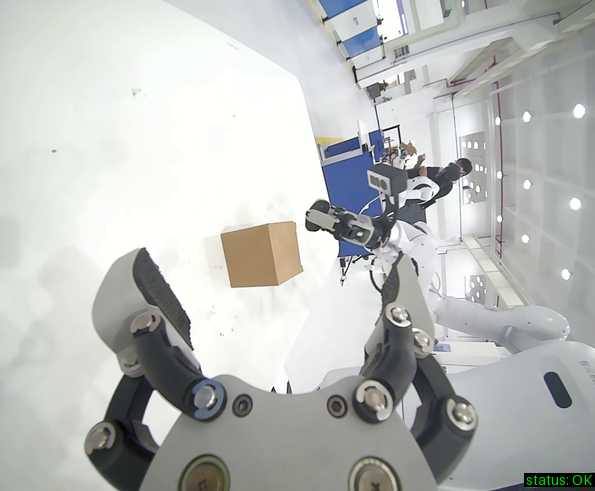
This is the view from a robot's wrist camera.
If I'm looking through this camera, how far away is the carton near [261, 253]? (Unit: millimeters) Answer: 295 mm
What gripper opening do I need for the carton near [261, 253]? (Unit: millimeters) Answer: 109 mm
